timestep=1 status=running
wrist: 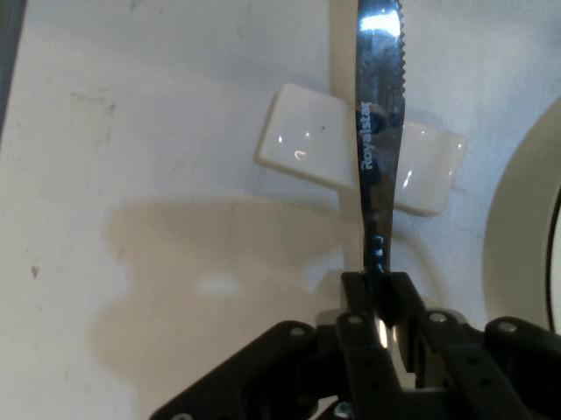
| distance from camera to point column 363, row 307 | 0.15m |
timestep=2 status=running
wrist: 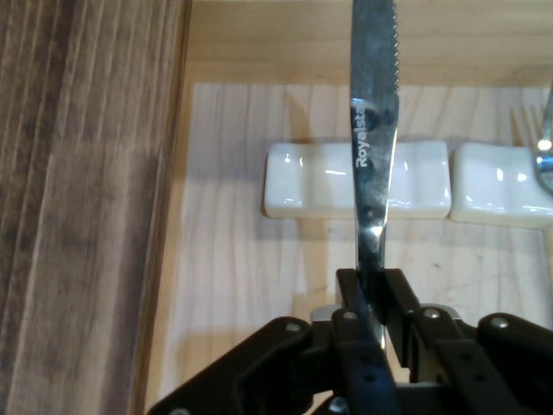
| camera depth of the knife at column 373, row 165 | 0.17m |
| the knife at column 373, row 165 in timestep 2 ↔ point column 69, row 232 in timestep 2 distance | 0.13m |
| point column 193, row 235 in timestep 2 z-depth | 0.32m |
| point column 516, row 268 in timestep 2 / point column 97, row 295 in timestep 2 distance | 0.22m |
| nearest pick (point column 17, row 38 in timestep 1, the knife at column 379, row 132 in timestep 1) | The knife at column 379, row 132 in timestep 1 |
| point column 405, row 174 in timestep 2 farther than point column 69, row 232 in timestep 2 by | 0.08m |
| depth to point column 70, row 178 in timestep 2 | 0.22m |
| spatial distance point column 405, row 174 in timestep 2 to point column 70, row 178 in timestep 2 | 0.18m |
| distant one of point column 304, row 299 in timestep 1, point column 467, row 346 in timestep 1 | Point column 304, row 299 in timestep 1 |
